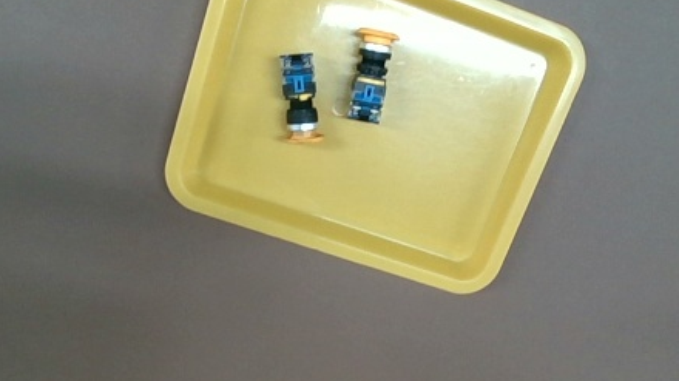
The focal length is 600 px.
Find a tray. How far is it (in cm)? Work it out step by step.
Pixel: (429, 199)
Opposite edges: (195, 50), (542, 174)
Size in the image = sqrt((542 - 195)**2 + (174 - 50)**2) = 368 px
Actual size ~ 33.3 cm
Depth = focal length * actual size / size in the image = 600 * 33.3 / 368 = 54.3 cm
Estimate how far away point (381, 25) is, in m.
0.543
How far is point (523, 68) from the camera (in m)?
0.555
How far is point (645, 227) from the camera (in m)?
0.597
